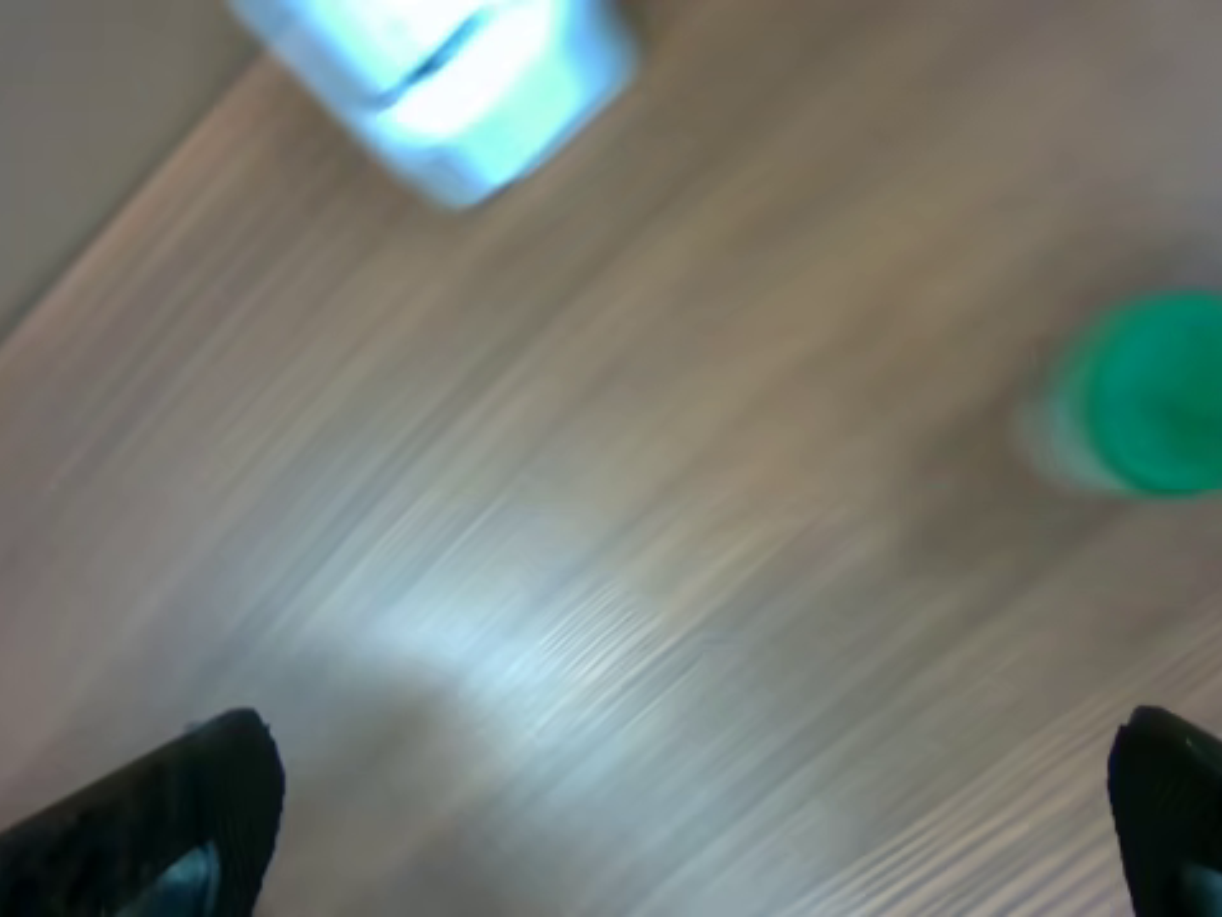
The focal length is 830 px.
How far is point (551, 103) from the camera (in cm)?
37.9
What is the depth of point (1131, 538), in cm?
33.2
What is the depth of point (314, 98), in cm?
43.2
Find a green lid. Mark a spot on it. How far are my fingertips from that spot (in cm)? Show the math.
Where the fingertips would meet: pixel (696, 753), depth ≈ 9.5 cm
Green lid: pixel (1187, 393), depth ≈ 23.8 cm
Ahead = object depth − fingertip depth = 23.8 − 9.5 = 14.3 cm
Right of the fingertips ≈ 14.1 cm
Down from the fingertips ≈ -5.3 cm
Total distance = √(ahead² + right² + down²) = √(14.3² + 14.1² + (-5.3)²) = 20.8 cm
